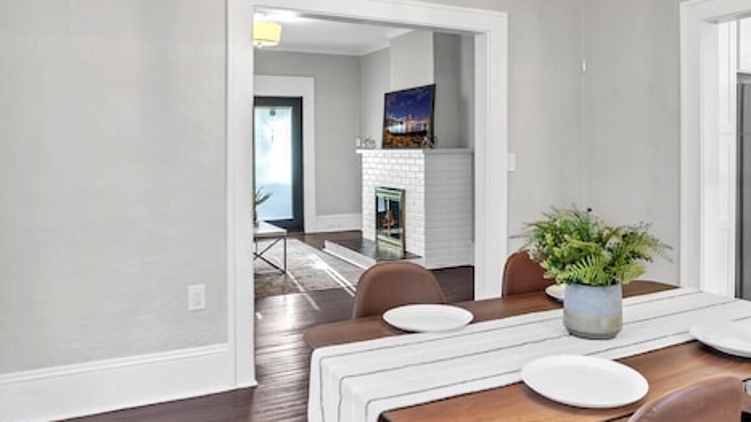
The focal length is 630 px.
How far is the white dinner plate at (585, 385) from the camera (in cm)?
143.8
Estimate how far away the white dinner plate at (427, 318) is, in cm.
192.6
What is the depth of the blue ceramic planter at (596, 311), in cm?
173.9
